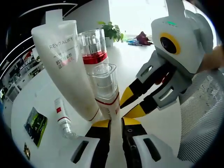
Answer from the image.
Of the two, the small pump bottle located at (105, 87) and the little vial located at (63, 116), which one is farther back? the little vial
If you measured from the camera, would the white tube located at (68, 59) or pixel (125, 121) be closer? the white tube located at (68, 59)
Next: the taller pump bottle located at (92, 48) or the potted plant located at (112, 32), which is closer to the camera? the taller pump bottle
